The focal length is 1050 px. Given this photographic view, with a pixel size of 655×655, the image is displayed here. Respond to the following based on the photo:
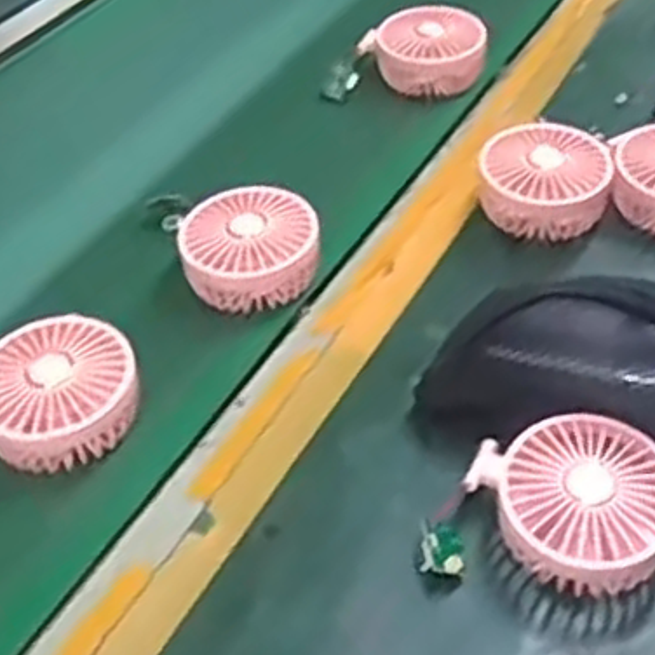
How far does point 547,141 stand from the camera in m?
0.698

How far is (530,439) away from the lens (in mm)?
540

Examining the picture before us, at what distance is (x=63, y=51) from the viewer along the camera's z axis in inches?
36.55

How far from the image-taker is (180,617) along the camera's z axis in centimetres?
52.8

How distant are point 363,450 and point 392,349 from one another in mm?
77

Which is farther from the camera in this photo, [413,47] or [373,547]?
[413,47]

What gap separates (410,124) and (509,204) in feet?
0.561

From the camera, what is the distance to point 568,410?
1.863 feet

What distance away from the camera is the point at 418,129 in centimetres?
82.2

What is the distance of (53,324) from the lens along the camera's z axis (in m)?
0.629

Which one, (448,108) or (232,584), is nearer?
(232,584)

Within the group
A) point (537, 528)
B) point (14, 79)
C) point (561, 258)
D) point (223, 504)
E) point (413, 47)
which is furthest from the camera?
point (14, 79)

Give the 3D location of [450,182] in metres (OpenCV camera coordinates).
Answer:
(0.087, -0.103, 0.740)

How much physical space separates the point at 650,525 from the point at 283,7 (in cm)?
60.9

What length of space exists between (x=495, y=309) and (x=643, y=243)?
16.4 cm

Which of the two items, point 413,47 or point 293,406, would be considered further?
point 413,47

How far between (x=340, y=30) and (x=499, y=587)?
1.762 feet

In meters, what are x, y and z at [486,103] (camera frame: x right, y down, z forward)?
(0.128, -0.180, 0.828)

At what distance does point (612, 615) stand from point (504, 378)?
5.21 inches

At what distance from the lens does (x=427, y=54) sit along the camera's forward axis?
2.706ft

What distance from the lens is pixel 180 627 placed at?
52.5 centimetres

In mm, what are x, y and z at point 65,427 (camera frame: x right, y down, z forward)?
(-140, 53, 583)

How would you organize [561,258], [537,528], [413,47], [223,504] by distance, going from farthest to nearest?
1. [413,47]
2. [561,258]
3. [223,504]
4. [537,528]
